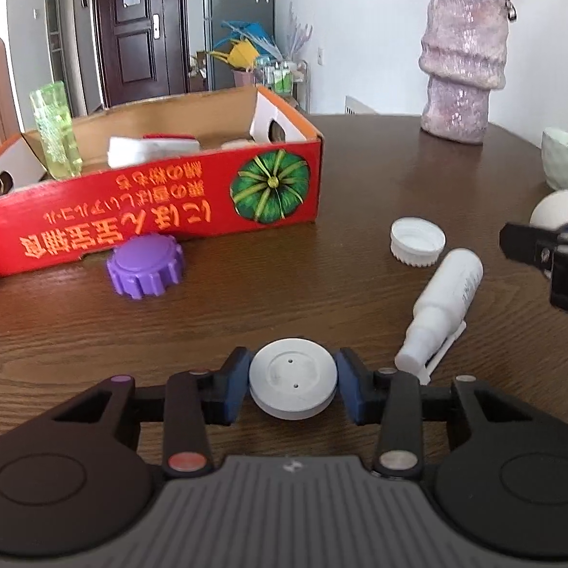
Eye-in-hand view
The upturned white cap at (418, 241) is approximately 4 cm in width.
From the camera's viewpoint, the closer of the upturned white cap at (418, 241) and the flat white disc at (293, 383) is the flat white disc.
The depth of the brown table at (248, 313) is 21 cm.
